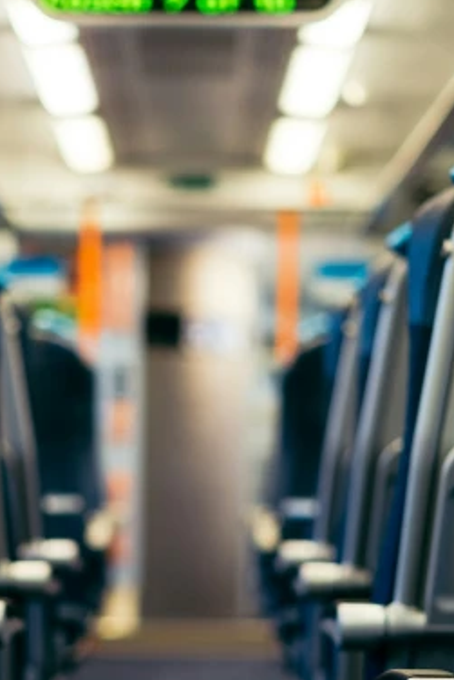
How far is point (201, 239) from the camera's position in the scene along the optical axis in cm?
972

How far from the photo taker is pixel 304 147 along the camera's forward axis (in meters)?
8.92

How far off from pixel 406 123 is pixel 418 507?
21.4 feet

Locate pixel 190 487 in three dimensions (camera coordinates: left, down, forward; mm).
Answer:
(283, 1155, 9357)

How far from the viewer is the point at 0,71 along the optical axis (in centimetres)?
754

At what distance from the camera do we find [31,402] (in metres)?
4.80

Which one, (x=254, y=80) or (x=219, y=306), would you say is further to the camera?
(x=219, y=306)

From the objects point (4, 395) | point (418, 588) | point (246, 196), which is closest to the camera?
point (418, 588)

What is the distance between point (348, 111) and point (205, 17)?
2.50 meters

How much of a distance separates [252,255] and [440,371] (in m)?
7.68

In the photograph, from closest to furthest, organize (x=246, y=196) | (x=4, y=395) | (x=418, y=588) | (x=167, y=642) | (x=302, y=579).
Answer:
(x=418, y=588) < (x=302, y=579) < (x=4, y=395) < (x=167, y=642) < (x=246, y=196)

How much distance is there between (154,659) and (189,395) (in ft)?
11.0

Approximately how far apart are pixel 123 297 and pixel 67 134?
177 cm

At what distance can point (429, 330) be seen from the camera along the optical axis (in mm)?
2310

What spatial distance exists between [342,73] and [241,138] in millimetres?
1557

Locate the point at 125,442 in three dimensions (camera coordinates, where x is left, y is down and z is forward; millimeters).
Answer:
(838, 845, 9892)

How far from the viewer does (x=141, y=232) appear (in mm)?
9781

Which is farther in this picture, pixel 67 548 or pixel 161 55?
pixel 161 55

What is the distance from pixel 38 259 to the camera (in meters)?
8.31

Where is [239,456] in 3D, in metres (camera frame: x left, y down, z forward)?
(-0.10, 0.92, 9.48)

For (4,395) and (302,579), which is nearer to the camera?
(302,579)

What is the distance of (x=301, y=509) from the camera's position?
5283mm

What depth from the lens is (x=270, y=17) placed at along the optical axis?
5991mm
